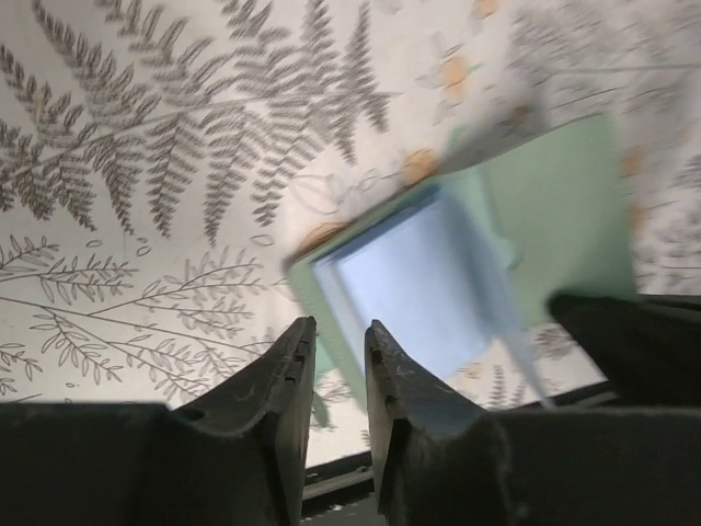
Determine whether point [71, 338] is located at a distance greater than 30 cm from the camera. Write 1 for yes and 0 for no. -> 0
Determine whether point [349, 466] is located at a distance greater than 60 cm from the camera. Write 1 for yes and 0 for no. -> 0
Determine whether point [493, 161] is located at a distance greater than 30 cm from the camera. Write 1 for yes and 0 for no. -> 0
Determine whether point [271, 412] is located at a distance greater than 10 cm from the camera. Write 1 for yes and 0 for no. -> 0
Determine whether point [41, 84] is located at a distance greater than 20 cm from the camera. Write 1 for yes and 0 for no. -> 0
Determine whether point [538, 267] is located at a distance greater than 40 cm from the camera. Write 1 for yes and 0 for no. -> 0
